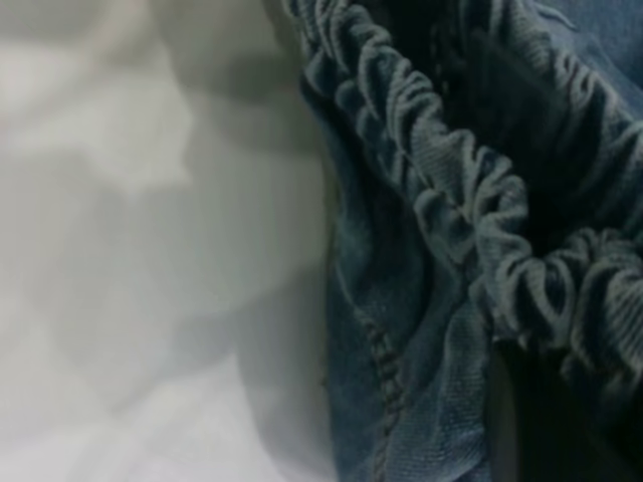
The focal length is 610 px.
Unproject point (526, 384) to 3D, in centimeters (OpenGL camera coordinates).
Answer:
(3.4, -2.3, -10.6)

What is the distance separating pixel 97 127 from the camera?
186 millimetres

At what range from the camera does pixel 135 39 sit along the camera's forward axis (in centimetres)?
18.7

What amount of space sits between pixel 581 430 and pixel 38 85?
162 mm

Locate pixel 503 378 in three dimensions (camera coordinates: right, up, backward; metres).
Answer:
(0.031, -0.023, -0.111)

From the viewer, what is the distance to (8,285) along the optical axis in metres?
0.184

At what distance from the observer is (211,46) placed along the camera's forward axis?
0.656 feet

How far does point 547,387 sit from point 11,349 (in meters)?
0.157

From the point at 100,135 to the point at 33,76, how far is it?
24 mm

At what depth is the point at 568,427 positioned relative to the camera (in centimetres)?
9.4

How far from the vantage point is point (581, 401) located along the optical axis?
10.7 cm

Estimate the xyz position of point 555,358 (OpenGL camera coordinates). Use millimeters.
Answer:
(43, -21, -118)

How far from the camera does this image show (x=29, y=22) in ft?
0.559

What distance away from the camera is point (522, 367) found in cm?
11.2

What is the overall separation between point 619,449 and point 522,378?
0.018 m

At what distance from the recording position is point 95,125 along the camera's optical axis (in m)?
0.186

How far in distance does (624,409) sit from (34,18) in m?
0.172
